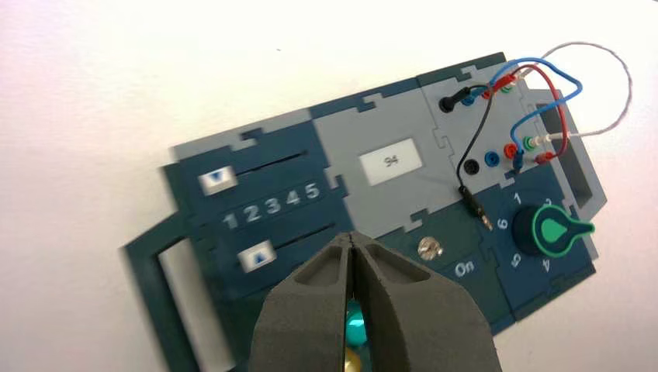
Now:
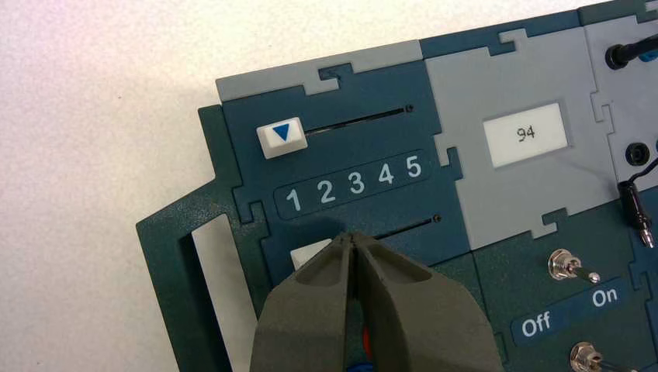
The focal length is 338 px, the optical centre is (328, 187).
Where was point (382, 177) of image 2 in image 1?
[289, 200]
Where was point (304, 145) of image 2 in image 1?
[234, 183]
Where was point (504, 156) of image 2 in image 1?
[378, 177]
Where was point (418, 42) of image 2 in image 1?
[307, 109]
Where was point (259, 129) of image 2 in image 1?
[201, 176]
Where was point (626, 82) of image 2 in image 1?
[456, 120]
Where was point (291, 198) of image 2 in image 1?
[226, 220]
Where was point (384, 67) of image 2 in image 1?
[285, 128]
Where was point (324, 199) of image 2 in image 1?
[252, 218]
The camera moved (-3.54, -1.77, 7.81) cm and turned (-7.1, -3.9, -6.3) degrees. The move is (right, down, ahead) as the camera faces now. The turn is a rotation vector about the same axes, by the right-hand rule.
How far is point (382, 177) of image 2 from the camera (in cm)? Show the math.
Match in image 1: (289, 200)
Lens distortion: small
With the camera's turn undone = (289, 200) rotated by (7.1, 3.9, 6.3) degrees = (313, 155)
Disparity in x = 313 - 382 = -69 px
Pixels from centre = 313 - 328 = -15 px
Depth = (focal length × move right - pixels from centre × move ahead) / disparity = (338 × (-3.54) - (-15) × 7.81) / (-69) = (-1196.52 - (-117.15)) / (-69) = -1079.37 / (-69) = 15.6 cm
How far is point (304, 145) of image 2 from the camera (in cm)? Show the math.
Match in image 1: (234, 183)
Lens distortion: small
With the camera's turn undone = (234, 183) rotated by (7.1, 3.9, 6.3) degrees = (261, 132)
Disparity in x = 261 - 304 = -43 px
Pixels from centre = 261 - 328 = -67 px
Depth = (focal length × move right - pixels from centre × move ahead) / disparity = (338 × (-3.54) - (-67) × 7.81) / (-43) = (-1196.52 - (-523.27)) / (-43) = -673.25 / (-43) = 15.7 cm
